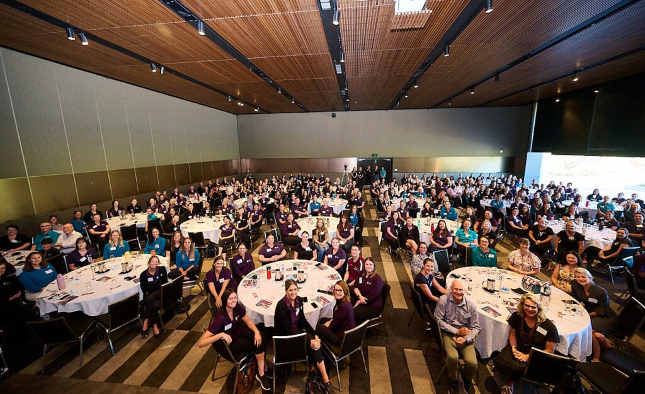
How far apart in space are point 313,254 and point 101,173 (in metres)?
9.84

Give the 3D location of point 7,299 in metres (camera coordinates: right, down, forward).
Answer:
(-5.47, 1.79, 4.53)

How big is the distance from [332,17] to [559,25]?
525 cm

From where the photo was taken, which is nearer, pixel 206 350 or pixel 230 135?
pixel 206 350

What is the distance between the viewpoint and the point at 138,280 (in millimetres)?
4984

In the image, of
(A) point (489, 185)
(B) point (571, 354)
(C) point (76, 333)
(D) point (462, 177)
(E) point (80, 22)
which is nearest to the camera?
(B) point (571, 354)

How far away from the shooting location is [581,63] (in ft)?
29.3

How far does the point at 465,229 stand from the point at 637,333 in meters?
3.33

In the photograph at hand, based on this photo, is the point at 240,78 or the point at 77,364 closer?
the point at 77,364

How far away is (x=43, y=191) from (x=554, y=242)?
51.7 feet

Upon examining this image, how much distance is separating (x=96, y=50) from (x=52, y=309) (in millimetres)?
6908

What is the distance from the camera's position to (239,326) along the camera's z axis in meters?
3.85

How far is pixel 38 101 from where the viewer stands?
326 inches

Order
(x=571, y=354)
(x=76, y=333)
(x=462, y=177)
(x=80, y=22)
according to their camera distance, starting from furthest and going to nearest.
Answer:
(x=462, y=177), (x=80, y=22), (x=76, y=333), (x=571, y=354)

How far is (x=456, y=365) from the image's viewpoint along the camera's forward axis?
3.50 m

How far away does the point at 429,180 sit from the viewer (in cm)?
1703

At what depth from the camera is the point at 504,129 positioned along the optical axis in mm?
18719

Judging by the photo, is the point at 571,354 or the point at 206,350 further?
the point at 206,350

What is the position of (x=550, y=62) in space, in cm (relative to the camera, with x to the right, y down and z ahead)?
(759, -448, 868)

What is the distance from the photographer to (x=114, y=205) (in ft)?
33.1

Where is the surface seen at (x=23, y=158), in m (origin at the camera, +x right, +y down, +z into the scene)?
(-9.15, -1.17, 7.97)

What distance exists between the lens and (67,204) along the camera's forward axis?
9.22m

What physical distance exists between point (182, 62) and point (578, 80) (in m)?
15.8
